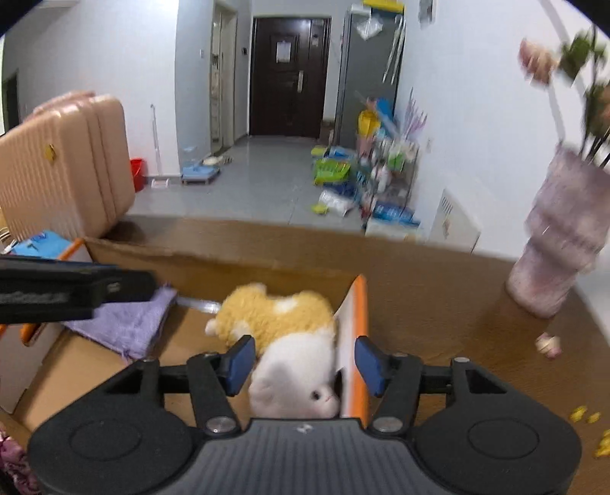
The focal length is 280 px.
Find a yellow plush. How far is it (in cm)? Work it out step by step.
Position in the image: (248, 312)
Edge pixels: (207, 333), (326, 300)
Size in the image = sqrt((326 - 207)^2 + (333 - 300)^2) = 123 px
Physical size: about 10.4 cm
Distance = focal length * physical size / size in the image = 280 * 10.4 / 123 = 23.7 cm
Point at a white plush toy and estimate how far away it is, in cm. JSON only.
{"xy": [293, 330], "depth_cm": 20.7}
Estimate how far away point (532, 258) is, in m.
0.315
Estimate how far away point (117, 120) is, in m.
0.312
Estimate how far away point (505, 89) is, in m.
0.621
